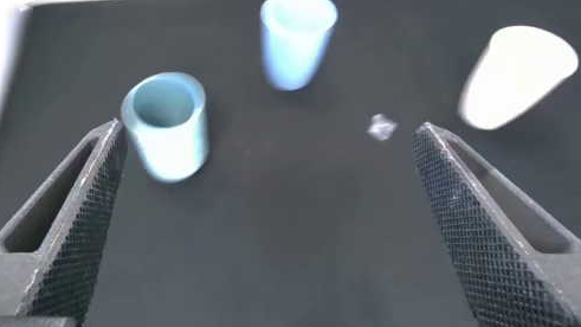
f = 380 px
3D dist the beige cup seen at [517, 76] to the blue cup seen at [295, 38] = 234 mm
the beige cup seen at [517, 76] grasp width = 82 mm
